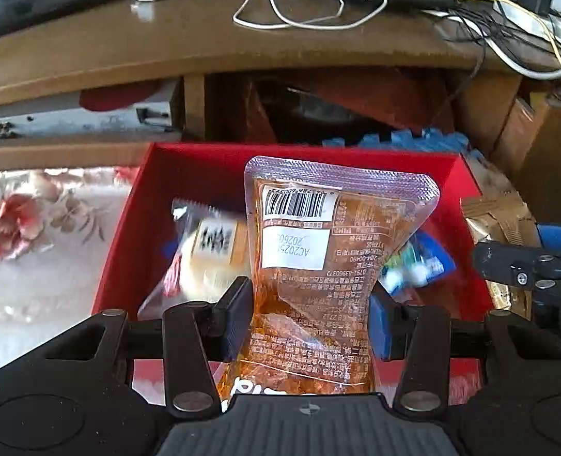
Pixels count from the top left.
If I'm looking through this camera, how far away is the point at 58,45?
33.1 cm
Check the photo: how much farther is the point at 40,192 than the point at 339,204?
20.5 cm
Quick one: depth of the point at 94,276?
30.1 cm
